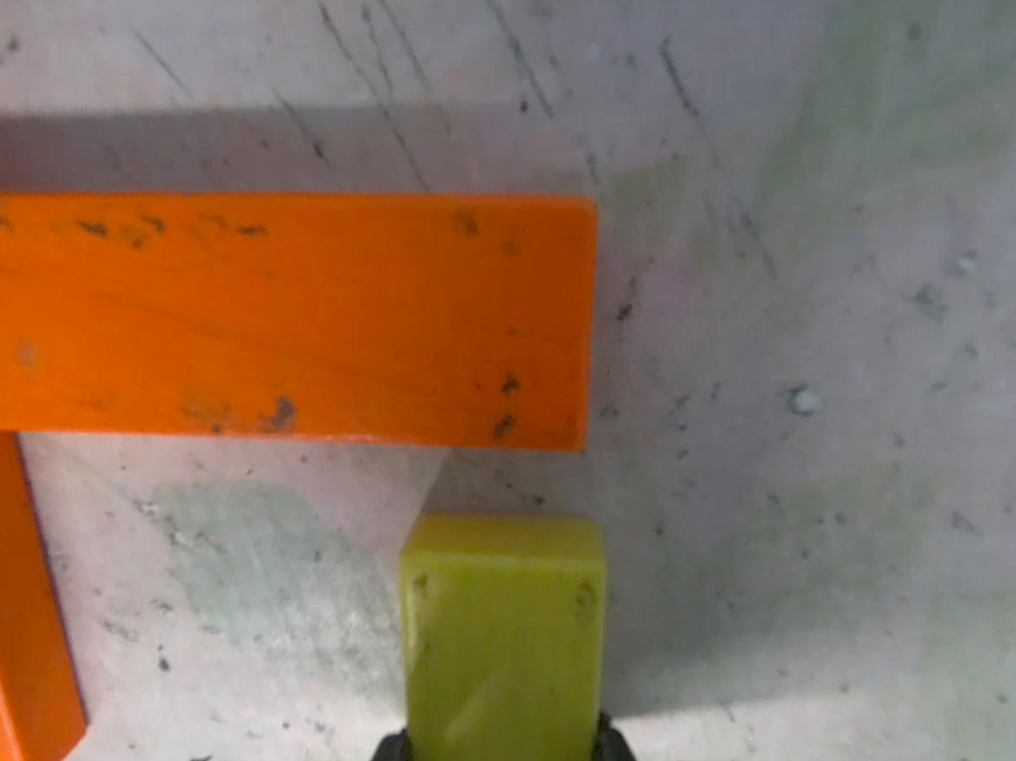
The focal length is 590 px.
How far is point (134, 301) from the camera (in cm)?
7.6
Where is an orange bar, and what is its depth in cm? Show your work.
Position in the image: (242, 321)
Edge pixels: (228, 436), (236, 195)
Size in the image = √((236 - 228)² + (436 - 195)²) = 241 px
Real size ≈ 2.9 cm
Depth = focal length · real size / size in the image = 590 · 2.9 / 241 = 7.1 cm
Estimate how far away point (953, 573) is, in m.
0.09
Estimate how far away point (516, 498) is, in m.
0.09
